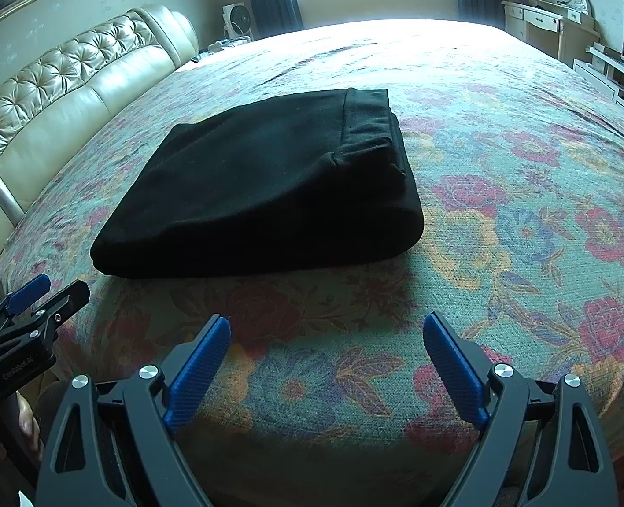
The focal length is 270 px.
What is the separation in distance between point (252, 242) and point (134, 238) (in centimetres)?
11.2

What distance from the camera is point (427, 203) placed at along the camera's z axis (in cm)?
21.2

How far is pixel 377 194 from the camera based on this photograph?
6.76 inches

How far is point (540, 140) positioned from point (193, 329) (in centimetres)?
44.1

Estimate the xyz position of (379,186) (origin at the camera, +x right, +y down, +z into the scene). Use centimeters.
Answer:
(4.4, -4.4, 17.1)

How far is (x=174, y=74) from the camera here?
1.206m

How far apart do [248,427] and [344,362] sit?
2.91 inches

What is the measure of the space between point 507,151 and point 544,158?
0.168ft

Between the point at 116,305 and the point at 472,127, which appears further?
the point at 472,127

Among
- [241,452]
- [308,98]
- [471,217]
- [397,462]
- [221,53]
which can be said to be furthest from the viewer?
[221,53]

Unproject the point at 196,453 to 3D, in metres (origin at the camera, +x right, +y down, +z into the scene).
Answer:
(-0.081, 0.136, 0.134)

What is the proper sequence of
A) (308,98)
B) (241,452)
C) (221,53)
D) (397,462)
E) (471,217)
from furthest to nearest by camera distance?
(221,53) > (308,98) > (471,217) > (241,452) > (397,462)

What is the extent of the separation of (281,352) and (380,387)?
6.5 centimetres

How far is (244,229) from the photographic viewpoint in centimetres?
18.4

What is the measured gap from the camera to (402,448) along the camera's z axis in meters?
0.112

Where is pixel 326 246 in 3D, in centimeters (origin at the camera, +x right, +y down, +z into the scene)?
(1.0, -0.5, 18.7)

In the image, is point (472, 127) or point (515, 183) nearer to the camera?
point (515, 183)

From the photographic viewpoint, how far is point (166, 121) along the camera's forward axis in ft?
1.869

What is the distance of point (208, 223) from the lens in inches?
7.30

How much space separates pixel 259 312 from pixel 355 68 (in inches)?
23.02

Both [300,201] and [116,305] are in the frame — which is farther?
[116,305]

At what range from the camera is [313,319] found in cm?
17.4

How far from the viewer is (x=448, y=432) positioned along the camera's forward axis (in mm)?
109
